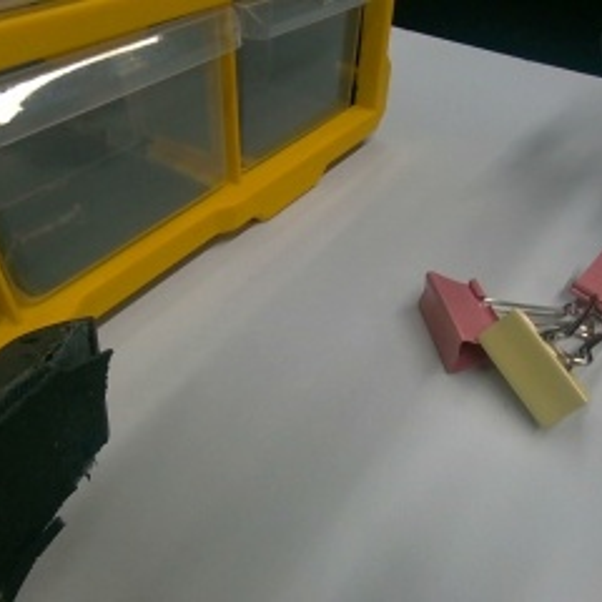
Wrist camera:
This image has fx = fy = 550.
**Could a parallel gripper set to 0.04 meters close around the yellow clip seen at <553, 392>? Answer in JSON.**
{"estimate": true}

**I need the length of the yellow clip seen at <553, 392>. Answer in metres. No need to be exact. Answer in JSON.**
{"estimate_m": 0.04}

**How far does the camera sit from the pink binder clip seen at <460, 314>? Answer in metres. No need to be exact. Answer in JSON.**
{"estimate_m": 0.22}

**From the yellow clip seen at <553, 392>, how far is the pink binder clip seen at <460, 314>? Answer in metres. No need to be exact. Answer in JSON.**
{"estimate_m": 0.05}

